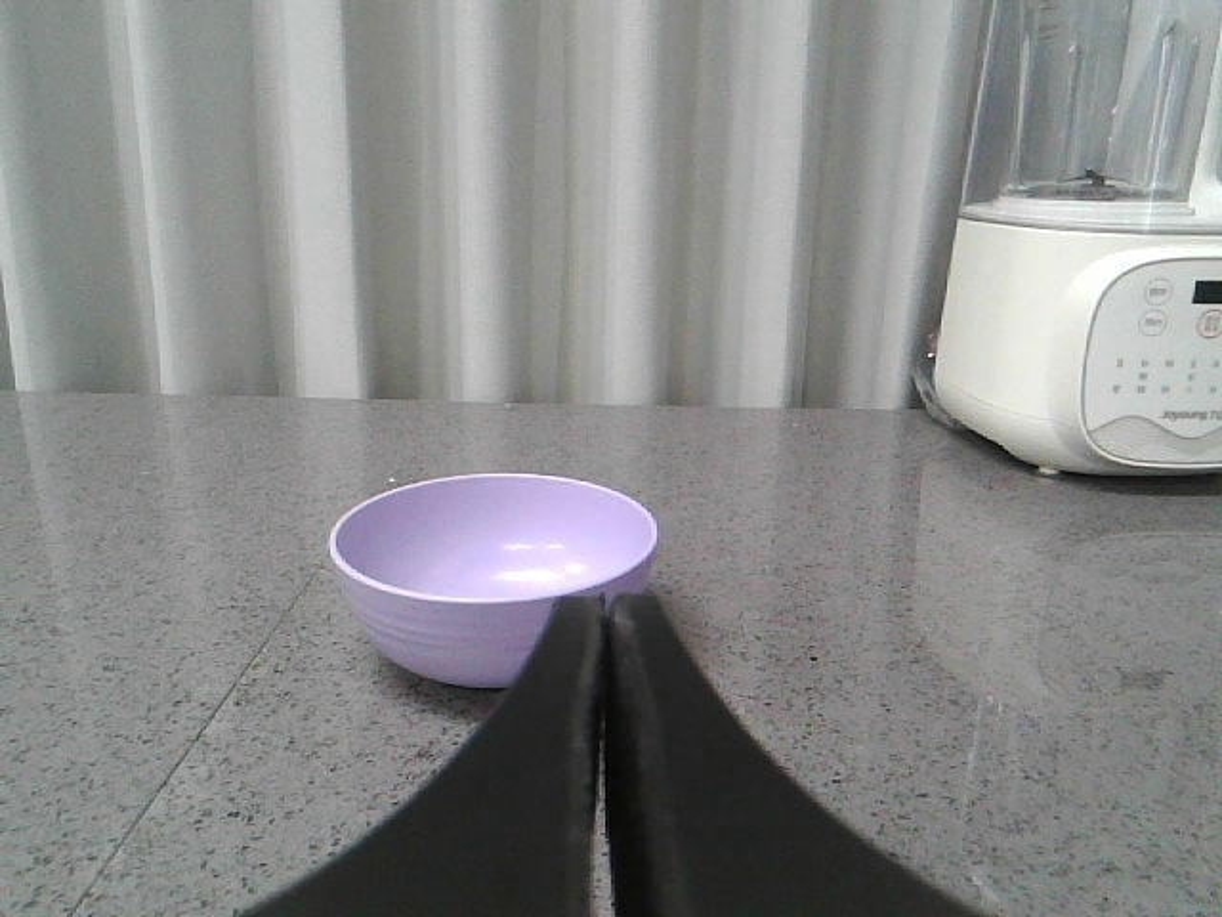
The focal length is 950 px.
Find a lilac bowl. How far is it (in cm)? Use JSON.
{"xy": [455, 564], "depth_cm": 43.2}
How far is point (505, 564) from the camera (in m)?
0.438
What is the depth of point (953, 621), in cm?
43.9
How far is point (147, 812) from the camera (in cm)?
30.6
